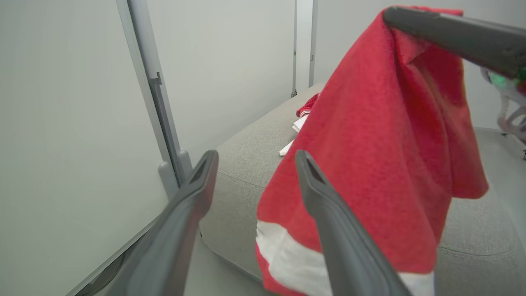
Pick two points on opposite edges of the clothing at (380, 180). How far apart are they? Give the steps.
Physical span: about 12.9 cm
Opposite edges: (297, 136), (445, 215)
Span in pixels = sqrt((445 - 297)^2 + (215 - 136)^2) = 168 px
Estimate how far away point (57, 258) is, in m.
0.416
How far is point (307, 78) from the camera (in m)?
1.354
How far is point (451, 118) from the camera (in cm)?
14.1
